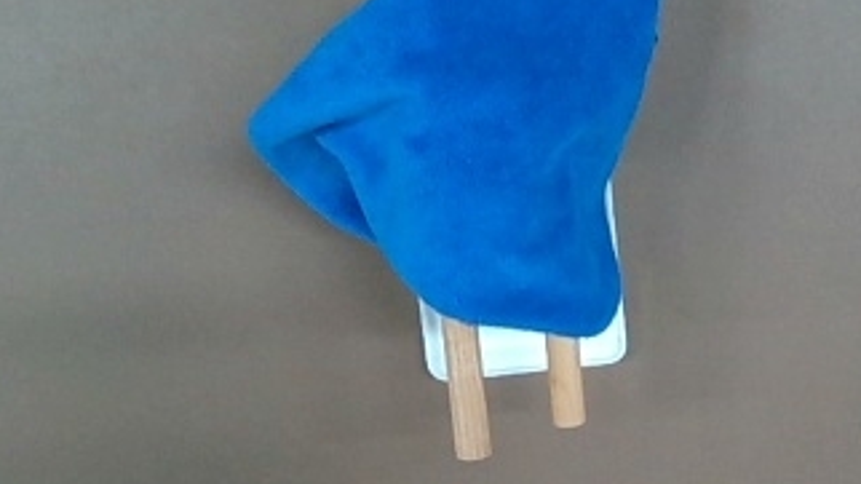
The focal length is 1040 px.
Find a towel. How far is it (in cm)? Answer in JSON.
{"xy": [471, 137], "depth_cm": 39.7}
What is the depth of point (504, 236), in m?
0.410
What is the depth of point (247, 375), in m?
0.553
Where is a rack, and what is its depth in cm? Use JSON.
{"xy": [471, 421], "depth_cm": 42.6}
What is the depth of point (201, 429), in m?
0.557
